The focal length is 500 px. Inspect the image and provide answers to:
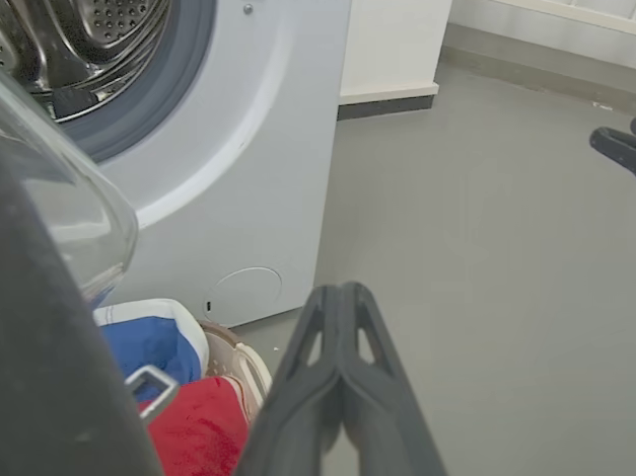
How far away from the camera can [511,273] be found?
0.914 m

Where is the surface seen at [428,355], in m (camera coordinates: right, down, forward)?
(0.171, 0.184, 0.753)

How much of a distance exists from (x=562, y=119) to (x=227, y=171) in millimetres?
1266

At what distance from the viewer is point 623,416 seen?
694 millimetres

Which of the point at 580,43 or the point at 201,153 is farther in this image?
the point at 580,43

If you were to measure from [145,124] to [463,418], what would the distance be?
21.58 inches

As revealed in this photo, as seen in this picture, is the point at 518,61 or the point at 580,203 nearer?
the point at 580,203

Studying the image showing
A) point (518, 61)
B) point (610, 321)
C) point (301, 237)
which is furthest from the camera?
point (518, 61)

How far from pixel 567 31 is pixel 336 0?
5.503ft

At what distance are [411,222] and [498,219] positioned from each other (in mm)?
202

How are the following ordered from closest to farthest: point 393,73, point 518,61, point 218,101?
point 218,101 < point 393,73 < point 518,61

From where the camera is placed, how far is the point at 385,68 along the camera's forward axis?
1315mm

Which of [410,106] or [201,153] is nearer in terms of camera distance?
[201,153]

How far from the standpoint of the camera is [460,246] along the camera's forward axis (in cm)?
96.2

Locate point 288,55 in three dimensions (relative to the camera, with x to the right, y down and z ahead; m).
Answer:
(-0.029, -0.182, 0.509)

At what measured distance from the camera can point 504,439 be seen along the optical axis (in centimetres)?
65.5

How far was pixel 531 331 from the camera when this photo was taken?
0.807 meters

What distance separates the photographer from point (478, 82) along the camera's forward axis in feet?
5.242

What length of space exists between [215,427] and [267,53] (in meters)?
0.384

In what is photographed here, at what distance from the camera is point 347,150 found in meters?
1.189

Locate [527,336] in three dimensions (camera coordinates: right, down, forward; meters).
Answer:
(0.352, 0.166, 0.799)

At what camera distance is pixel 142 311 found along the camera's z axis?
560 millimetres

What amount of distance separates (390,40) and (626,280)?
80.0 cm
